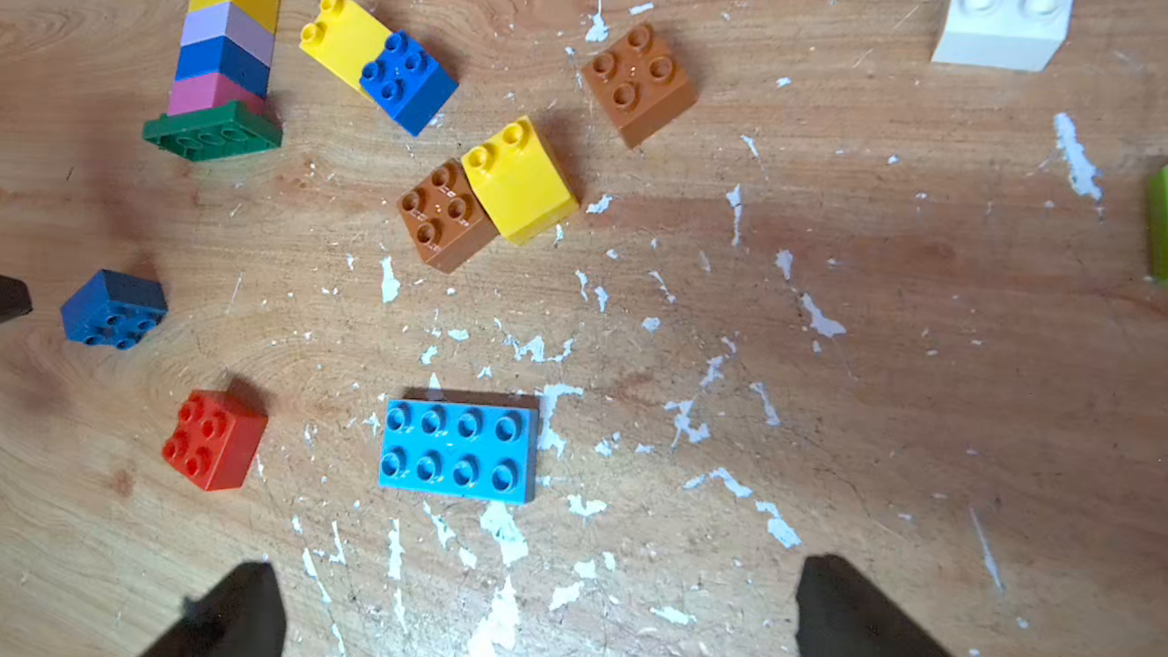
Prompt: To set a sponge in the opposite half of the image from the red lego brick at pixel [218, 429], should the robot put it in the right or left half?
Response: right

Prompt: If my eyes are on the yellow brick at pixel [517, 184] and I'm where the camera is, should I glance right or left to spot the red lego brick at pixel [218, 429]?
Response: left

